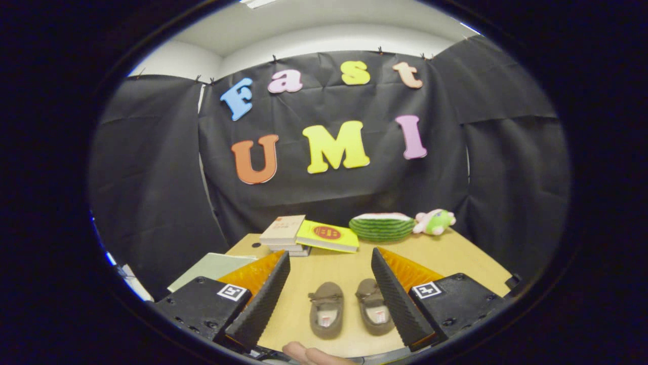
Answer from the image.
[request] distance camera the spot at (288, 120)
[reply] about 94.4 centimeters
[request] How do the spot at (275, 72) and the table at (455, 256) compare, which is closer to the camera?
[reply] the table at (455, 256)
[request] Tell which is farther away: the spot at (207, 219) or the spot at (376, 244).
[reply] the spot at (207, 219)
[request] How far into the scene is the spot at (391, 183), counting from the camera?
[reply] about 93.0 centimeters
